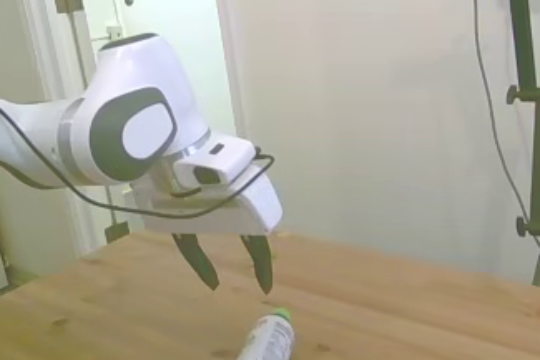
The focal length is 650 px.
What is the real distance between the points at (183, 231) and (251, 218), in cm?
11.8
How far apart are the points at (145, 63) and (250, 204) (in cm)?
19.2
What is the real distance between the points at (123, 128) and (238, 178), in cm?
15.2
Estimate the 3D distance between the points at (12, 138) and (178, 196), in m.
0.194
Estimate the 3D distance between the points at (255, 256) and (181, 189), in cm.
12.5
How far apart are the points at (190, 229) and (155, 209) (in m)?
0.053
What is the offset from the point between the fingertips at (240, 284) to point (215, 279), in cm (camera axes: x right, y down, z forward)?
-3.4, -0.2, 2.0
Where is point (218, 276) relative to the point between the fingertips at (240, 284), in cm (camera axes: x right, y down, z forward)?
-3.0, -0.5, 2.6
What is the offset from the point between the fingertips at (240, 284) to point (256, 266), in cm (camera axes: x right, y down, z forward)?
2.3, -3.4, -5.1
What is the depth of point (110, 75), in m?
0.675
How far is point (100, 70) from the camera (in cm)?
68.6
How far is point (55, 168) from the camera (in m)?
0.672
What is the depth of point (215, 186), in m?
0.736
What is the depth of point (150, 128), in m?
0.665
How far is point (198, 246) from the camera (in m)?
0.848
